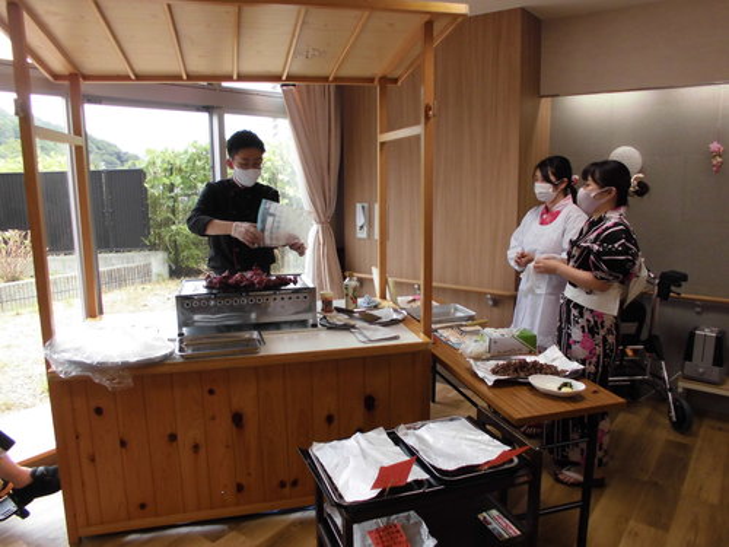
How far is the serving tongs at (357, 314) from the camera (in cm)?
297.3
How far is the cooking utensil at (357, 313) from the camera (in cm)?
297.3
